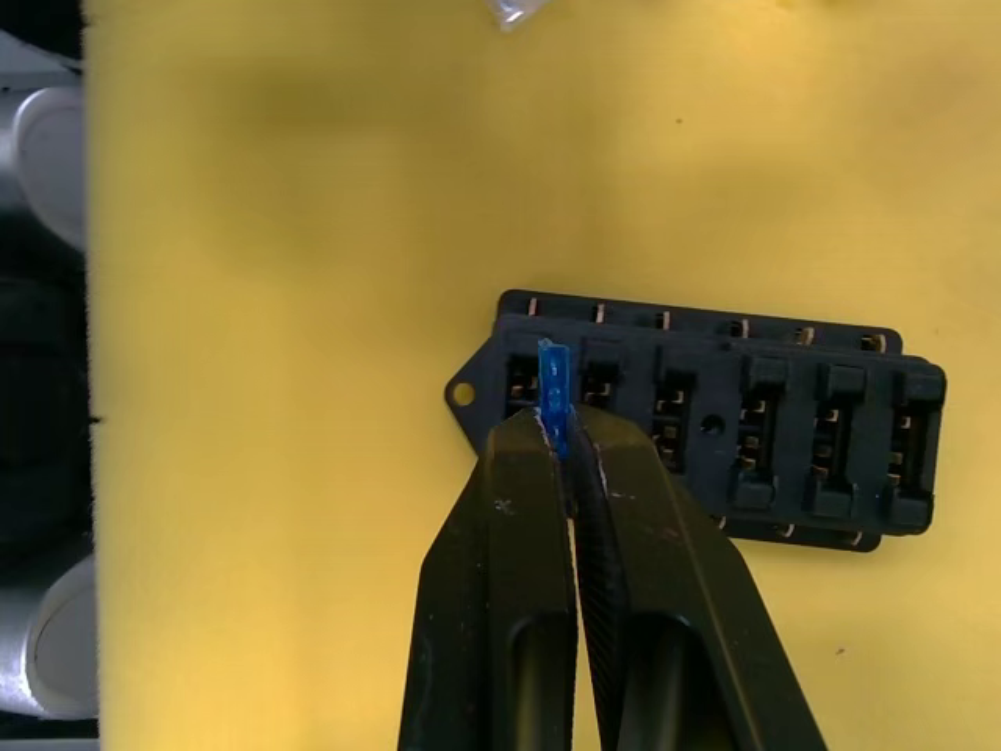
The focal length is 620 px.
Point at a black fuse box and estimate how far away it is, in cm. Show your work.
Position in the image: (798, 426)
Endpoints: (445, 395), (935, 446)
Size in pixels = sqrt((935 - 445)^2 + (446 - 395)^2) = 493 px
True size: about 9.7 cm
Depth = focal length * true size / size in pixels = 620 * 9.7 / 493 = 12.2 cm
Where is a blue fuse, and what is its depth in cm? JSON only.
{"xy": [554, 355], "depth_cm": 10.4}
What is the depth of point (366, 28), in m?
0.14
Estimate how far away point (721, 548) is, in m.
0.07
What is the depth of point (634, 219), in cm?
14.1
